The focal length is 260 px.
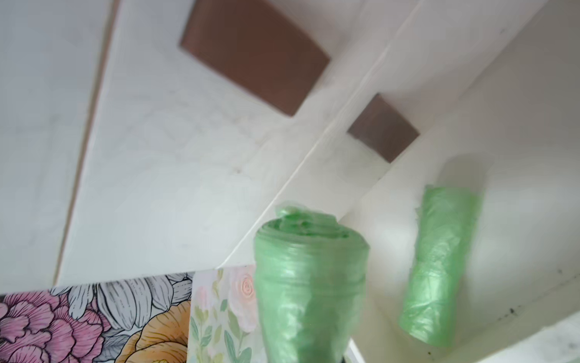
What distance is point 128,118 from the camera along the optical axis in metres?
0.075

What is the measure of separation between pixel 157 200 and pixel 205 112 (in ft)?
0.127

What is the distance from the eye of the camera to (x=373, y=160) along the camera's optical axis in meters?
0.151

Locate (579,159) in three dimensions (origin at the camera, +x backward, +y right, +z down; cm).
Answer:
(-15.7, 18.7, -1.3)

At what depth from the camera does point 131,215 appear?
0.099 m

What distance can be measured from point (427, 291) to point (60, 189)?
20.2cm

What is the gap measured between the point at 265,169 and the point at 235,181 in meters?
0.014

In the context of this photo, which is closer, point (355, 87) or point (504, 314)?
point (355, 87)

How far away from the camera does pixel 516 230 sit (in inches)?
6.84

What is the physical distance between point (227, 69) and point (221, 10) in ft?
0.039

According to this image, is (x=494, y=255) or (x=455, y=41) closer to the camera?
(x=455, y=41)

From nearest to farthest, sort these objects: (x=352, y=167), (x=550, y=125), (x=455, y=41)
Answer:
(x=455, y=41) < (x=352, y=167) < (x=550, y=125)

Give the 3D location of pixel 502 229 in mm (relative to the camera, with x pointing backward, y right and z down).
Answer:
(-179, 157, 33)

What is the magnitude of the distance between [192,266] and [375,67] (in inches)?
5.11

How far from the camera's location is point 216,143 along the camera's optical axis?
0.306 feet

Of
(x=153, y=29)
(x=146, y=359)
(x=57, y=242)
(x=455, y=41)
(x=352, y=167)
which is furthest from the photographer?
(x=146, y=359)

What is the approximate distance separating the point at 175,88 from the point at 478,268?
0.226m

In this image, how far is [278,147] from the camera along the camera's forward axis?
0.108 metres

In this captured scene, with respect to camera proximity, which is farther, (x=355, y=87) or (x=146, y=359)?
(x=146, y=359)

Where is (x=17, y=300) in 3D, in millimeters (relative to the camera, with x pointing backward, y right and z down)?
(-392, -405, 166)

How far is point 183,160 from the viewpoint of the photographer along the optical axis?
0.302 feet

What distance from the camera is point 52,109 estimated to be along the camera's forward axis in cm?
6.6

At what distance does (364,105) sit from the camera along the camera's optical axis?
114 millimetres
